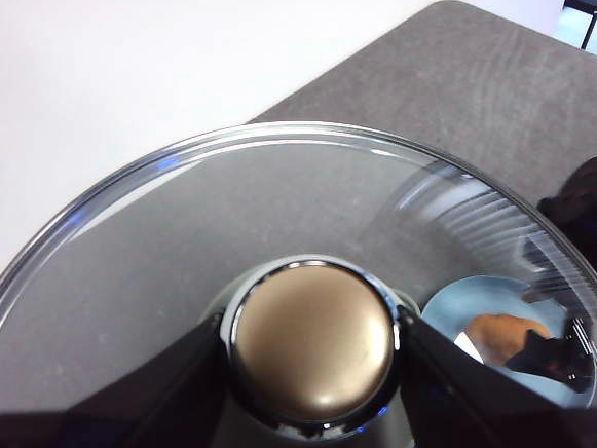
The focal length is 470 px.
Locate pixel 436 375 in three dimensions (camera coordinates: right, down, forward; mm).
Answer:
(27, 30, 92)

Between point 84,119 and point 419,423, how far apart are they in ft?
2.234

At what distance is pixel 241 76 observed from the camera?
2.655ft

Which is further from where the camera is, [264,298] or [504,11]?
[504,11]

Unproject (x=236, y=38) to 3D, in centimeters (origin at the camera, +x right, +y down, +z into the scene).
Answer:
(-9.9, -29.8, 75.8)

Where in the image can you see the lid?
(161,227)

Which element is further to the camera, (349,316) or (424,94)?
(424,94)

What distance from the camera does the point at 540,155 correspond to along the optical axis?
73.6cm

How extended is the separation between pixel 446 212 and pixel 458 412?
0.440 feet

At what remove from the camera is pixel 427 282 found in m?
0.505

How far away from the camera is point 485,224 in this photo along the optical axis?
0.650 feet

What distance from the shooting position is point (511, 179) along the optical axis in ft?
2.349

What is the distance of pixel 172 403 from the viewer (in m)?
0.086

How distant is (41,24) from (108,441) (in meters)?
0.629

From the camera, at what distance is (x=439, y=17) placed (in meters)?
1.013

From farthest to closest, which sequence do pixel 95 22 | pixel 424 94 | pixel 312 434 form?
1. pixel 424 94
2. pixel 95 22
3. pixel 312 434

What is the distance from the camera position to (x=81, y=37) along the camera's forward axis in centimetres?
60.2

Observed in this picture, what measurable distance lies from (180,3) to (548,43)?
2.292 feet
